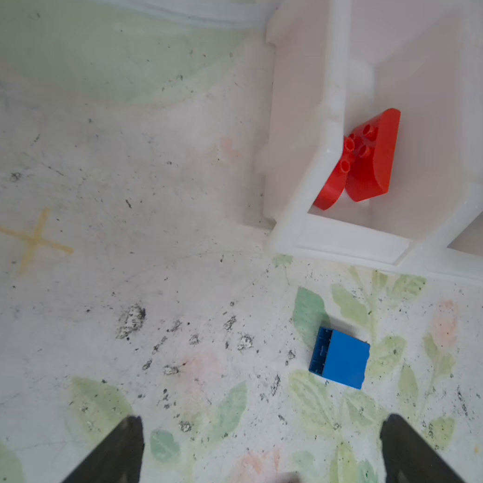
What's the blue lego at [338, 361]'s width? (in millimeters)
To grasp the blue lego at [338, 361], the gripper must open about 40 millimeters.
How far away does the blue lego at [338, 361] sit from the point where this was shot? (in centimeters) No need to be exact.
Relative to the camera, the blue lego at [338, 361] sits at a depth of 21 centimeters.
